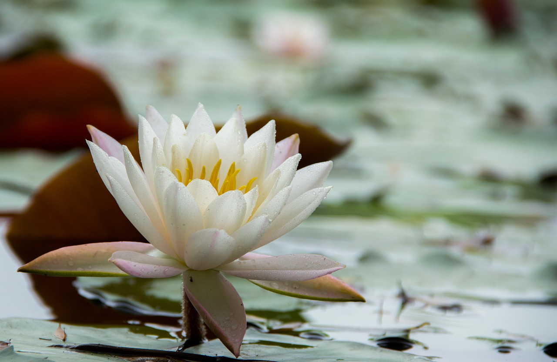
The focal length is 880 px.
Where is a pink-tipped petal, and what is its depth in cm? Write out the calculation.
Pixel: (83, 260)
Endpoints: (18, 270), (153, 249)
Size in the image = sqrt((153 - 18)^2 + (270 - 249)^2) = 137 px
Real size ≈ 4.7 cm
Depth = focal length * real size / size in the image = 880 * 4.7 / 137 = 30.2 cm
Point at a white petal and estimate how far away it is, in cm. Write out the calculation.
Pixel: (283, 267)
Endpoints: (219, 269), (344, 265)
Size in the image = sqrt((344 - 219)^2 + (269 - 265)^2) = 125 px
Real size ≈ 4.2 cm
Depth = focal length * real size / size in the image = 880 * 4.2 / 125 = 29.6 cm
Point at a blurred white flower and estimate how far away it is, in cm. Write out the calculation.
Pixel: (292, 35)
Endpoints: (252, 31), (328, 41)
Size in the image = sqrt((328 - 252)^2 + (41 - 31)^2) = 77 px
Real size ≈ 10.1 cm
Depth = focal length * real size / size in the image = 880 * 10.1 / 77 = 115.4 cm
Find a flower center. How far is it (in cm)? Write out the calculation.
Pixel: (215, 178)
Endpoints: (175, 170), (253, 183)
Size in the image = sqrt((253 - 175)^2 + (183 - 170)^2) = 79 px
Real size ≈ 2.9 cm
Depth = focal length * real size / size in the image = 880 * 2.9 / 79 = 32.3 cm
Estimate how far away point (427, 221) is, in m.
0.54
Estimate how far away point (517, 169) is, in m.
0.69
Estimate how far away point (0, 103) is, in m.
0.61
